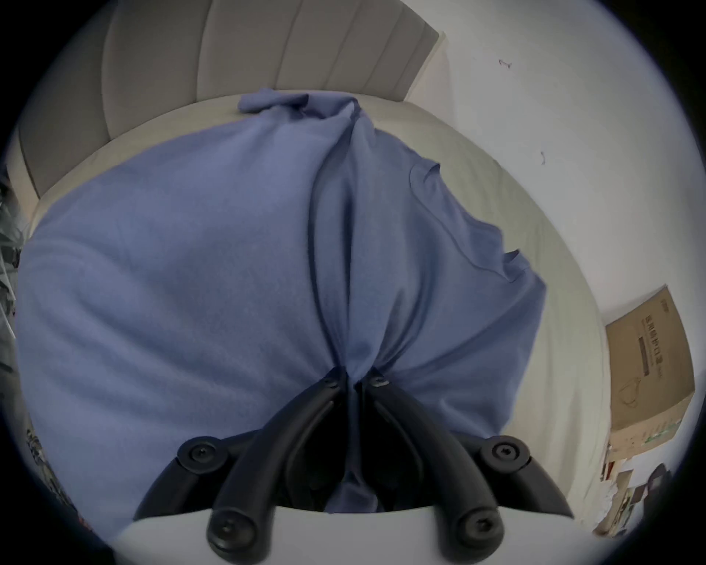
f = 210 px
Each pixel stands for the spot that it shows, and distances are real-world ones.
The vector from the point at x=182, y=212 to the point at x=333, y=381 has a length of 5.6 in.
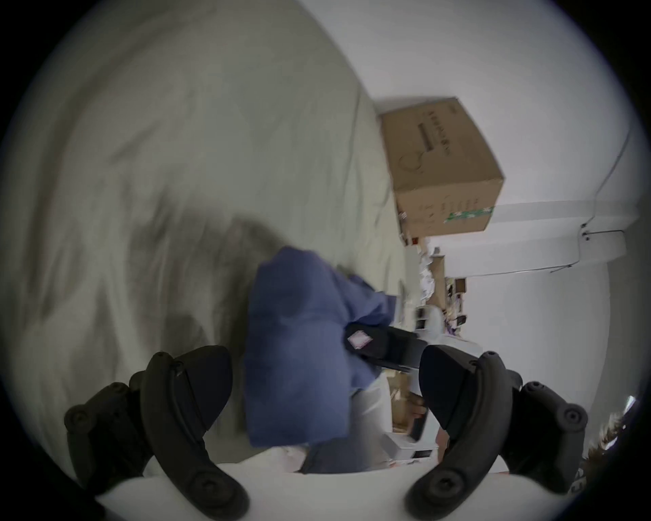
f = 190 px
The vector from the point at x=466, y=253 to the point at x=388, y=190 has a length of 96.7 in.
